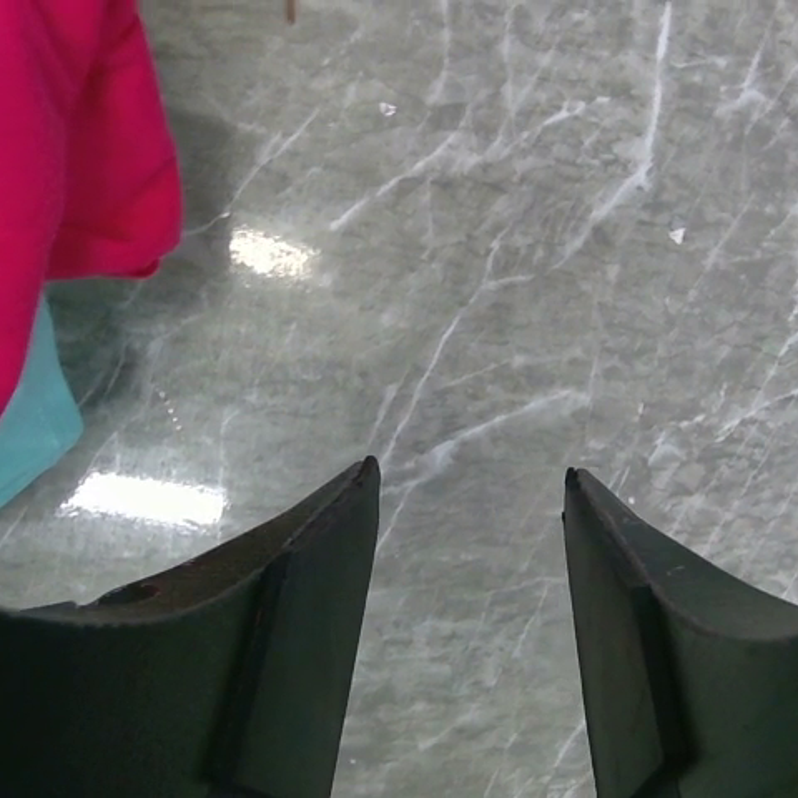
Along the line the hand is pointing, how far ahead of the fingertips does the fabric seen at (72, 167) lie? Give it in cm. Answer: 9.1 centimeters
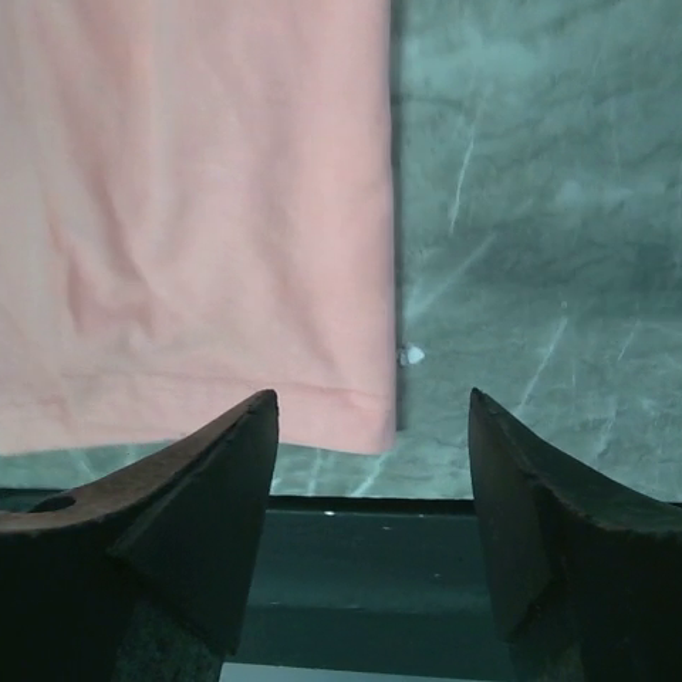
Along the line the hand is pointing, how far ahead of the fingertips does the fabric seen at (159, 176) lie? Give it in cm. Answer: 8.8 centimeters
